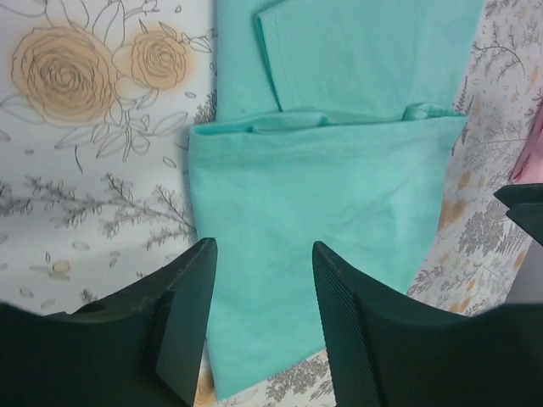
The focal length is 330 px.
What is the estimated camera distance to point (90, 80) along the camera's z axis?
0.146 metres

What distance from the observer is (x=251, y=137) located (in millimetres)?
182

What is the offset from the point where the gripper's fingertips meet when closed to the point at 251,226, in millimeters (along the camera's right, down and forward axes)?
(-7, -6, 56)

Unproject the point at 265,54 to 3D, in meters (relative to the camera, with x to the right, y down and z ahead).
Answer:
(0.000, -0.082, 0.179)

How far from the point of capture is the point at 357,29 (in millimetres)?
200

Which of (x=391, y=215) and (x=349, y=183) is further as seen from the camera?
(x=391, y=215)

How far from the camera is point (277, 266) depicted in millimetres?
227

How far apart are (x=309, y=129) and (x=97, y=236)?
131mm

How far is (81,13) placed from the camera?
0.447ft

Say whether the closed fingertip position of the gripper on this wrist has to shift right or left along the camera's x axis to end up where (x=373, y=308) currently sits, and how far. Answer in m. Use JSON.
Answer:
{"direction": "right", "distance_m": 0.025}

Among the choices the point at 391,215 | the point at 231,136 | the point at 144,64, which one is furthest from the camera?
the point at 391,215

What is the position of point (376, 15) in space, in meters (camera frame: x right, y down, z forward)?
(0.069, -0.119, 0.205)

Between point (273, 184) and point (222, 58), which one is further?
point (273, 184)

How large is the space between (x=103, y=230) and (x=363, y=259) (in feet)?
0.672

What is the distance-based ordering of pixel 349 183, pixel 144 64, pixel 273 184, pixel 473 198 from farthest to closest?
1. pixel 473 198
2. pixel 349 183
3. pixel 273 184
4. pixel 144 64

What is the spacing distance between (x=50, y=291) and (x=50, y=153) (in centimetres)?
7.2

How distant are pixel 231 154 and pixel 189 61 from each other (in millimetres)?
51

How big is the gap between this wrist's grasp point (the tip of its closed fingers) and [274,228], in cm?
6.4

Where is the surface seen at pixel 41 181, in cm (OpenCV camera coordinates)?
(-10.2, -1.1, 15.0)

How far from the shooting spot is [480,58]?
0.306 m

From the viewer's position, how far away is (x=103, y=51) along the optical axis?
0.145 m

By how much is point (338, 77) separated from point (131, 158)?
0.431 feet

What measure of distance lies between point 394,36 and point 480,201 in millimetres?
291

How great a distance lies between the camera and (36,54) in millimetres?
133

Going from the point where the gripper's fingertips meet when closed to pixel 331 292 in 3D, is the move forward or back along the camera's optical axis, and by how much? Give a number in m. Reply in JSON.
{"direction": "back", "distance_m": 0.048}

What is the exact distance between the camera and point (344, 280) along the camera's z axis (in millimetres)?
94

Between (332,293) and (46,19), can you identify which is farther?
(46,19)
